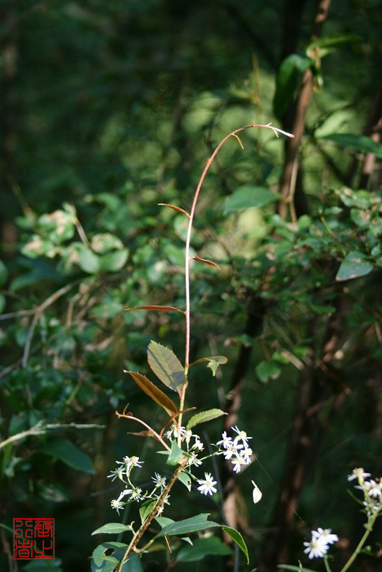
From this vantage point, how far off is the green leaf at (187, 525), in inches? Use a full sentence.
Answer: From the lens, the green leaf at (187, 525) is about 33.2 inches away.
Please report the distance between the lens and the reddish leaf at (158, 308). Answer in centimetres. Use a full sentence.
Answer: Along the camera's viewing axis, the reddish leaf at (158, 308) is 85.1 centimetres out.
